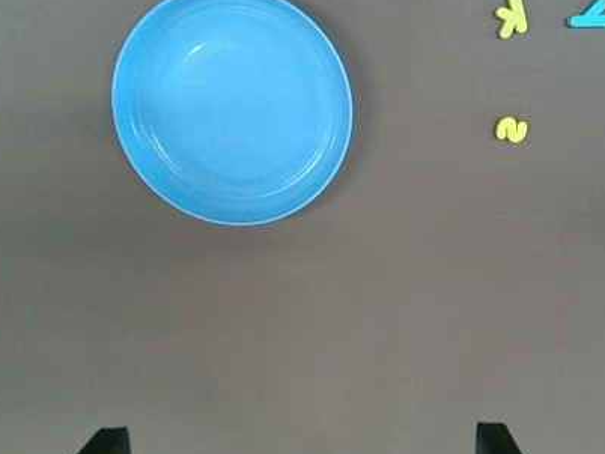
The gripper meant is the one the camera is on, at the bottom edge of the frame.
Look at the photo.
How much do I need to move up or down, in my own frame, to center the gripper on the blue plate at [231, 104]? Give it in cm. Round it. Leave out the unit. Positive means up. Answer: 13
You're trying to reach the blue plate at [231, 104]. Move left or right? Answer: left
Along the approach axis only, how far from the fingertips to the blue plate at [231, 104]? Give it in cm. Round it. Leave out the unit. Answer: 34
